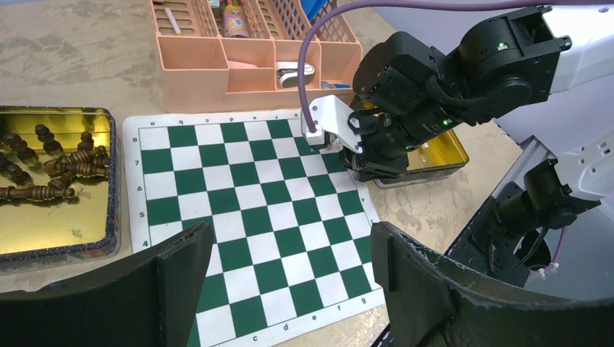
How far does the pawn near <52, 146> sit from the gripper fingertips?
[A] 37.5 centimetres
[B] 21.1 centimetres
A
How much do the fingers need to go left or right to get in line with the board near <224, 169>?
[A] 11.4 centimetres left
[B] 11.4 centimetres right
A
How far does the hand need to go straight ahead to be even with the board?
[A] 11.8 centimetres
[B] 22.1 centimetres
B
